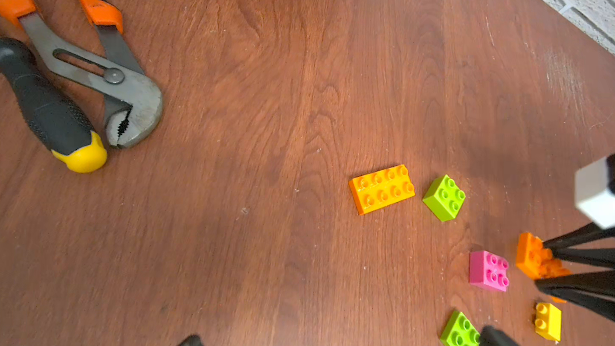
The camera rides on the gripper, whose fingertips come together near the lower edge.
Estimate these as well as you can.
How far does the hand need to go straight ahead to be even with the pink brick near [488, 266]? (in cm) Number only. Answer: 16.9
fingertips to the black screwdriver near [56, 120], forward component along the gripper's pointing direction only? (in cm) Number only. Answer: 10.4
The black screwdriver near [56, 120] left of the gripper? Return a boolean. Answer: True
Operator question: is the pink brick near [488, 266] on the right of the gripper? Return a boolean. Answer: True
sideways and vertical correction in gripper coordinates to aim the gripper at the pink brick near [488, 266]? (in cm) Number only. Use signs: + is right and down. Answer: (+14.9, +12.6)
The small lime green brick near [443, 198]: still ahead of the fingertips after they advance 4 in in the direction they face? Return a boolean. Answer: True
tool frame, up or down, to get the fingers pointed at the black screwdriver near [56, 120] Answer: up
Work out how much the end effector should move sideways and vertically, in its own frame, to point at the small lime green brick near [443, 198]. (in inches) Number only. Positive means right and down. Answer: (+3.8, +2.4)
